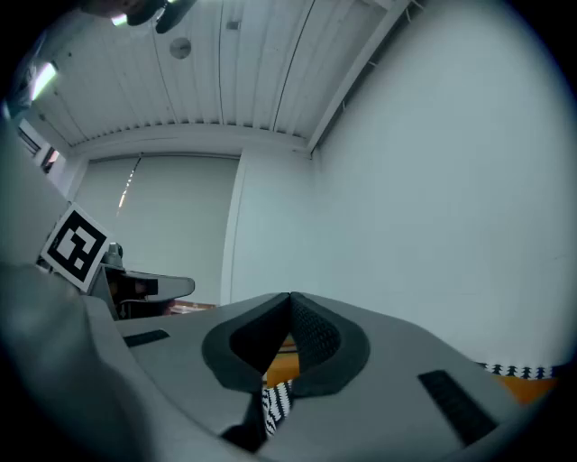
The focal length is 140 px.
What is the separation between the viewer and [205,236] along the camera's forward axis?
57.25 inches

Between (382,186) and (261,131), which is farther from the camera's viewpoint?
(261,131)

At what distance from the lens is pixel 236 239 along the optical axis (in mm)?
1361

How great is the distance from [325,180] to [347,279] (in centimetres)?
113.4

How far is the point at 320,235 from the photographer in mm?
1571

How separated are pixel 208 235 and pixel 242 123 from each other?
1564 mm

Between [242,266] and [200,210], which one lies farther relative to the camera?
[200,210]

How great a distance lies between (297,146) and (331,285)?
5.951 ft

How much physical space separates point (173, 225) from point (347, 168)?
2052 mm

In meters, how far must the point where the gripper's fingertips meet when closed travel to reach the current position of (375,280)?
0.954

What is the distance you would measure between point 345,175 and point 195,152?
6.732 ft

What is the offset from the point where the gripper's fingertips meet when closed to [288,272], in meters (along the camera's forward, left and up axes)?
(1.313, 0.004, -0.411)

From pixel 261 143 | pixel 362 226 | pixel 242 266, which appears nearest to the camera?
pixel 362 226

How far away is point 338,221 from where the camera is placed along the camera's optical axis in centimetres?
127.6

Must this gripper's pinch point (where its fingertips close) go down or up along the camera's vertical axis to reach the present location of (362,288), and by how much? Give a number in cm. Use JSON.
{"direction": "down", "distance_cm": 38.7}

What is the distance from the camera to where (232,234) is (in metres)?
1.355

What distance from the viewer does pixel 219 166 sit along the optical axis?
1.689 metres

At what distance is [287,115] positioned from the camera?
1.461 meters

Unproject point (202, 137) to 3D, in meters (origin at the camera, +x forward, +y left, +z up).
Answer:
(1.447, 1.162, 1.223)

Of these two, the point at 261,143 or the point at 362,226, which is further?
the point at 261,143

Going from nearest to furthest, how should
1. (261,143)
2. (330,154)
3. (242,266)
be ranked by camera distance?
(242,266) < (330,154) < (261,143)

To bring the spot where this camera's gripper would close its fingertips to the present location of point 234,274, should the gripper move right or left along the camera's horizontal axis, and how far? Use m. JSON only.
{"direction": "left", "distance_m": 0.538}

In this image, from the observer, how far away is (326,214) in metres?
1.487

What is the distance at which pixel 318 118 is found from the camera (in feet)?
4.671

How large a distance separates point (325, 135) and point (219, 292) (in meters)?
2.355

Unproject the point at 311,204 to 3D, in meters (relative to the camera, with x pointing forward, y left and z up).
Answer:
(1.668, -0.279, 0.304)

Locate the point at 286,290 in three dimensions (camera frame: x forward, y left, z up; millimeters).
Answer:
(1371, 30, -650)
